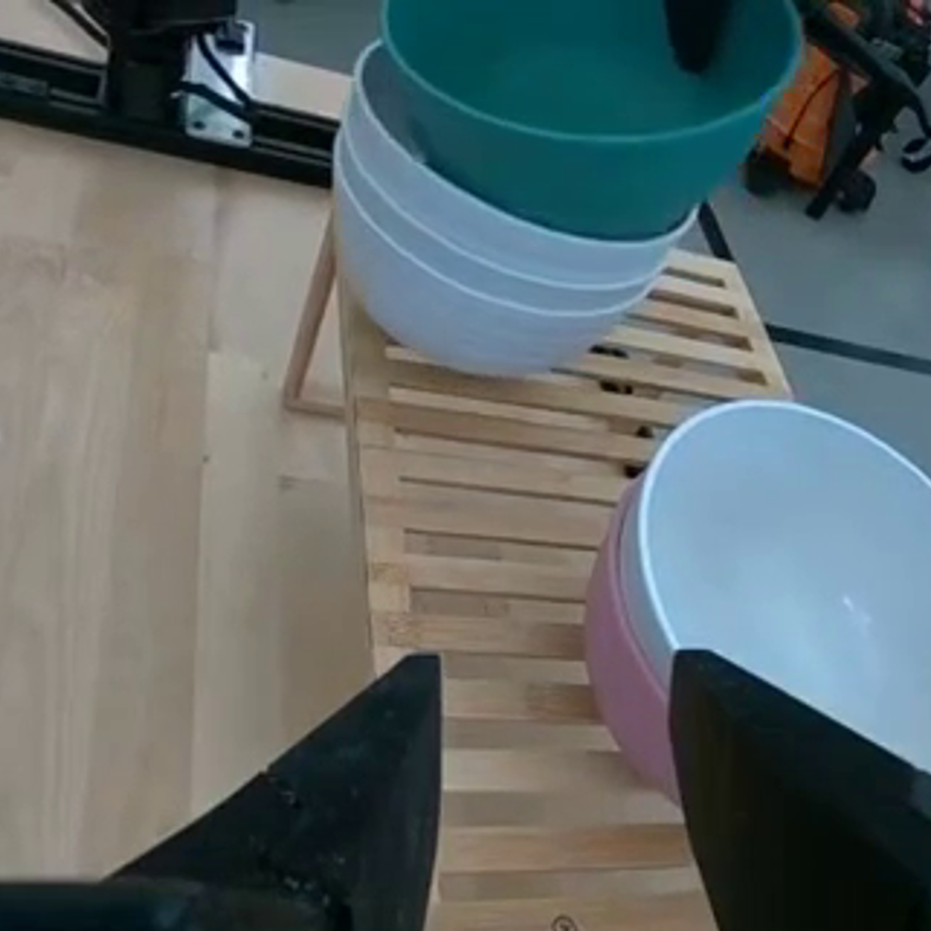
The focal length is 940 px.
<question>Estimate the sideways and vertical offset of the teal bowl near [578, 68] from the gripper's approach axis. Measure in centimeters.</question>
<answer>The gripper should go 3.8cm right and 10.0cm up.</answer>
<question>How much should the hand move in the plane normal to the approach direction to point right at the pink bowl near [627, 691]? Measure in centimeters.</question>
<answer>The gripper should go 4.0cm right and 9.4cm down.</answer>
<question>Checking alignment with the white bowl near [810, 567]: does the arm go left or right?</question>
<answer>Easy: right.</answer>
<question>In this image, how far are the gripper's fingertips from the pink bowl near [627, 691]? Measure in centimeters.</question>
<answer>About 18.9cm from the pink bowl near [627, 691].</answer>
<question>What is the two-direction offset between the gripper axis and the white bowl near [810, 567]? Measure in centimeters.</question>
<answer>You'd move 12.0cm right and 8.3cm down.</answer>
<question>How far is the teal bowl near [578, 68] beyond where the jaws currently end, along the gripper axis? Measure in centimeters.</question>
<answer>Looks like 34.7cm.</answer>
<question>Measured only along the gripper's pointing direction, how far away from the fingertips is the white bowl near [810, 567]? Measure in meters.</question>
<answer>0.231m or so.</answer>
